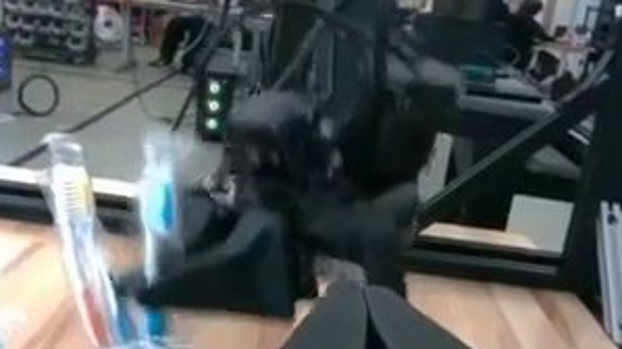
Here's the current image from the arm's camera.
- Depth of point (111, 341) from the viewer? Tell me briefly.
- Approximately 34.8 cm.
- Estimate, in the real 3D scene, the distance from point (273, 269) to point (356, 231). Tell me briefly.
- That's roughly 6.1 cm.
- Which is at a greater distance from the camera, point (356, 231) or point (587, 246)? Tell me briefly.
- Point (587, 246) sits farther back.
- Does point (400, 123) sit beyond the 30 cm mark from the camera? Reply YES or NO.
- YES
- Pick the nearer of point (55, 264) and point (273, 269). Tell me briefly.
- Should be point (273, 269).
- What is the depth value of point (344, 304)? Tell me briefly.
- Estimated at 9.8 cm.
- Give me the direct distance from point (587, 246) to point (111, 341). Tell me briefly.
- About 54.2 cm, straight-line.
